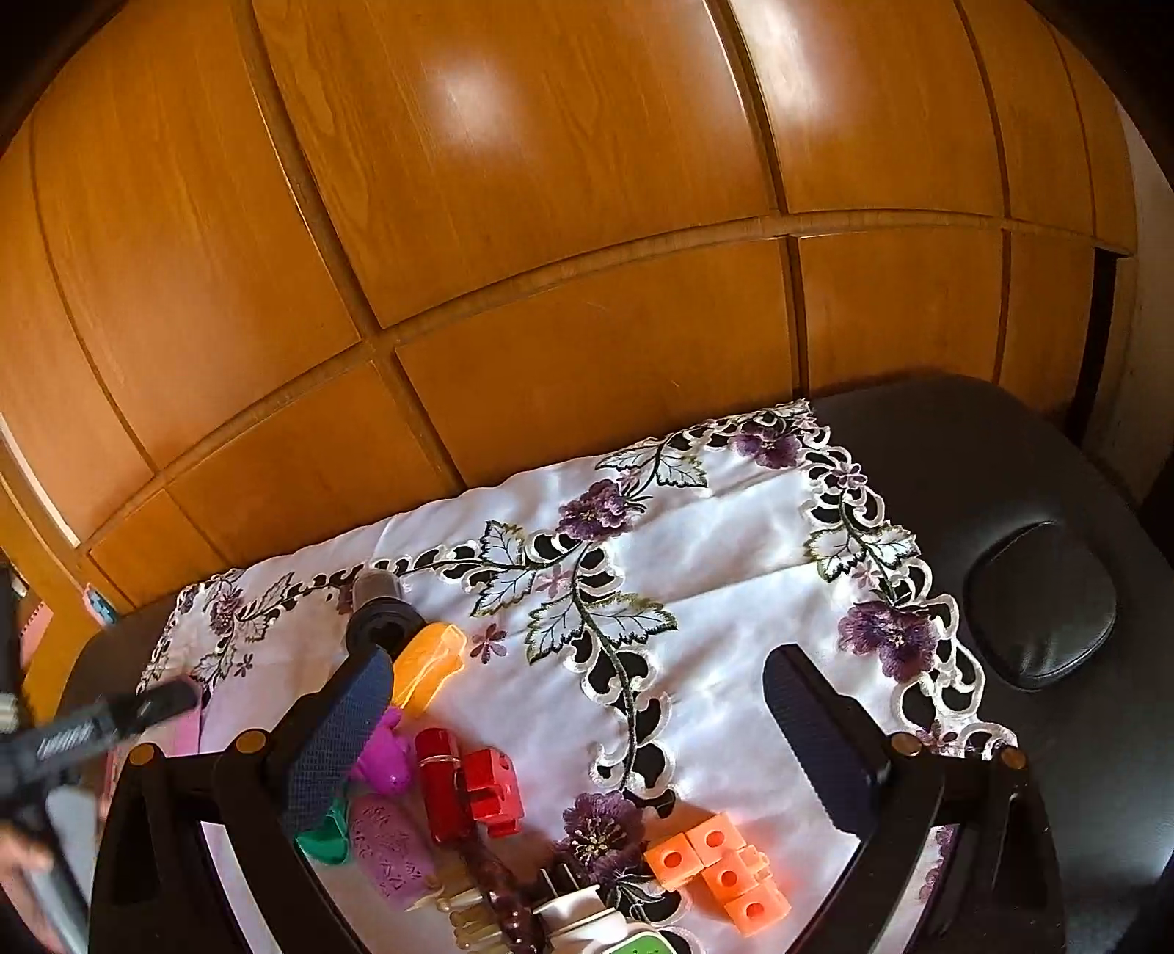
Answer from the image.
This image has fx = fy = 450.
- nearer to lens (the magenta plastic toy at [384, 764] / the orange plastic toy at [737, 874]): The orange plastic toy.
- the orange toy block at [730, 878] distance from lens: 13.2 centimeters.
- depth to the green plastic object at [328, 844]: 17.8 centimeters.
